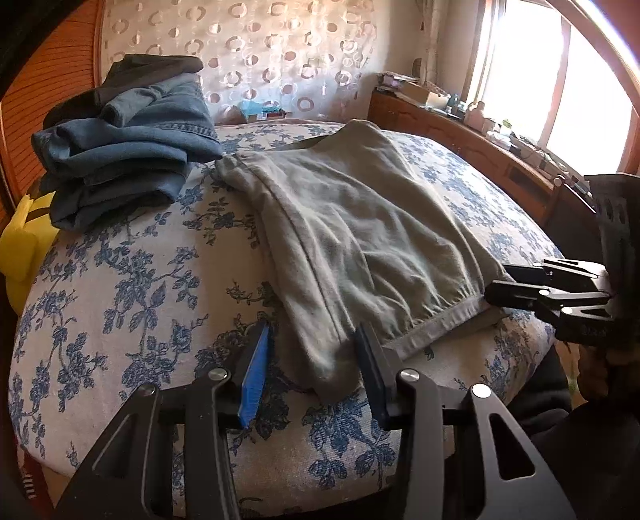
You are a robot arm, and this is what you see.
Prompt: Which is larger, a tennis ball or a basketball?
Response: A basketball is larger than a tennis ball.

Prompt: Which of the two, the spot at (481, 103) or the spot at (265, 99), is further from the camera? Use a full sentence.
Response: Between the spot at (481, 103) and the spot at (265, 99), the one lying at greater depth is the spot at (265, 99).

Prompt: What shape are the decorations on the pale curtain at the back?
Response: Round, like circles or rings

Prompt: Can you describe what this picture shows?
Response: Black gripper jaws reach toward a grey garment spread on a blue-and-white floral surface, with a pile of dark folded clothes to the left and a bright window behind.

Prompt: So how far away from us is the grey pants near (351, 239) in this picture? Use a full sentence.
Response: From the lens, the grey pants near (351, 239) are about 6.6 inches away.

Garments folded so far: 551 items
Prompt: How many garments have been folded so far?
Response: 551 items have been folded so far.

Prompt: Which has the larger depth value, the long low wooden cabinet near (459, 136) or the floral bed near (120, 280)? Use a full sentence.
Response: Between the long low wooden cabinet near (459, 136) and the floral bed near (120, 280), the more distant from the lens is the long low wooden cabinet.

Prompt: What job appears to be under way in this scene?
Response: Clothes seem to be getting folded and stacked.

